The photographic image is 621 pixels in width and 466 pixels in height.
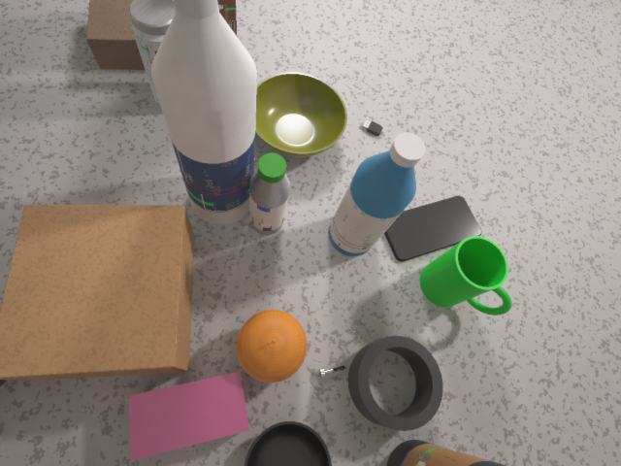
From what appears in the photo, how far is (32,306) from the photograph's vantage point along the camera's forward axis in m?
0.36

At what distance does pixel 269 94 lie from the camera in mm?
590

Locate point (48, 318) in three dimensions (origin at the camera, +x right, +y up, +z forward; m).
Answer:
(-0.250, -0.082, 0.362)

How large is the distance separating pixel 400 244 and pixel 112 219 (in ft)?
1.21

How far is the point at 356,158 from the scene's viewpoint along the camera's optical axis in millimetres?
600

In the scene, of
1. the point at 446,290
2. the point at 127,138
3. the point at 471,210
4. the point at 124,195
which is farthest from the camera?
the point at 471,210

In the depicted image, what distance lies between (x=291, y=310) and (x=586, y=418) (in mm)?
412

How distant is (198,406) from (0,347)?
0.19 metres

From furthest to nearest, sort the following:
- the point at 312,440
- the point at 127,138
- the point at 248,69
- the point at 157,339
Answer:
the point at 127,138 > the point at 312,440 > the point at 157,339 > the point at 248,69

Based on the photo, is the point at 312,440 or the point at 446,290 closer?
the point at 312,440

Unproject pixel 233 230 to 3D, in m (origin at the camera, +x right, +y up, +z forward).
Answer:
(-0.106, 0.003, 0.524)

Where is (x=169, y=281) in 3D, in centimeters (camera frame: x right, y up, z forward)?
(-14.5, -4.9, 39.3)

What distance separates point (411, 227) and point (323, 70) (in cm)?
31.7

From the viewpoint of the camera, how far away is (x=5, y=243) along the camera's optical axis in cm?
47.3

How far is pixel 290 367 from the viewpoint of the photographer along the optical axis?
41.0cm

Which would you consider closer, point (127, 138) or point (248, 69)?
point (248, 69)

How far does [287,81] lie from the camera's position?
0.59 metres

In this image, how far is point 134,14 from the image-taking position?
17.55 inches

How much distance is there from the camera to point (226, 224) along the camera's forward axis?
1.725 feet

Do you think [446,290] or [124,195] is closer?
[446,290]

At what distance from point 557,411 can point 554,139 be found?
453 mm

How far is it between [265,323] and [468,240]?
25.9 cm

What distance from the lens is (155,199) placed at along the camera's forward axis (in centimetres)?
52.4
